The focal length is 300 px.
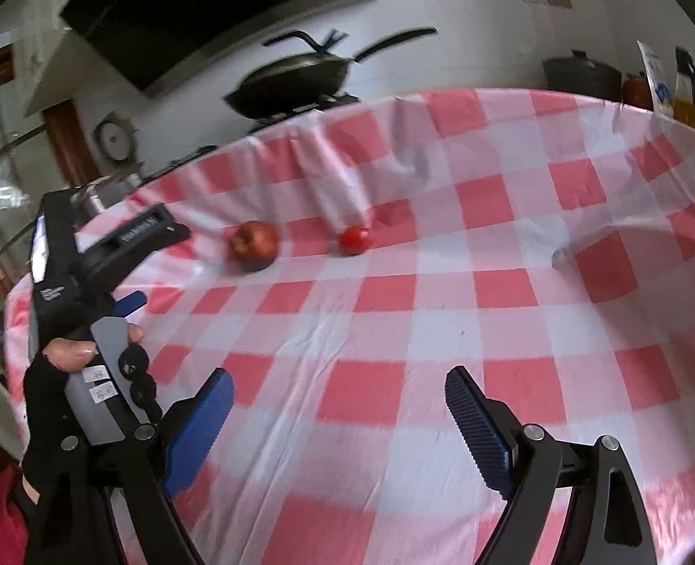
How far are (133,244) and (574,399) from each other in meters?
0.309

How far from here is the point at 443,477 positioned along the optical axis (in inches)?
5.27

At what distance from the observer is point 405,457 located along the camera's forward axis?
15.1 centimetres

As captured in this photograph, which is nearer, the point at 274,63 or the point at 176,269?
the point at 176,269

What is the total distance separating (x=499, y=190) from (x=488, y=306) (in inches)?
5.40

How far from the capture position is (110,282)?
0.149 metres

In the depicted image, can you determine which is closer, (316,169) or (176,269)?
(316,169)

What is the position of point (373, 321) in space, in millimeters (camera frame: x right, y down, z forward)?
(23, 34, 256)

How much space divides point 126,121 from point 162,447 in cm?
136.4

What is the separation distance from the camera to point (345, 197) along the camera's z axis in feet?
1.099

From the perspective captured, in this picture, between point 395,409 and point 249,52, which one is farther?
point 249,52

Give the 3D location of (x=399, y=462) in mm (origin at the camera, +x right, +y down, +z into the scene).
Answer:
(31, 105, 150)

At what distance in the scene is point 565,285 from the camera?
22.2 centimetres

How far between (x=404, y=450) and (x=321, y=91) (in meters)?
0.625

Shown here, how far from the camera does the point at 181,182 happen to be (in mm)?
383

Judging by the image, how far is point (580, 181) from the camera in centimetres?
22.7

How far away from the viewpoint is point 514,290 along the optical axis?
238 mm
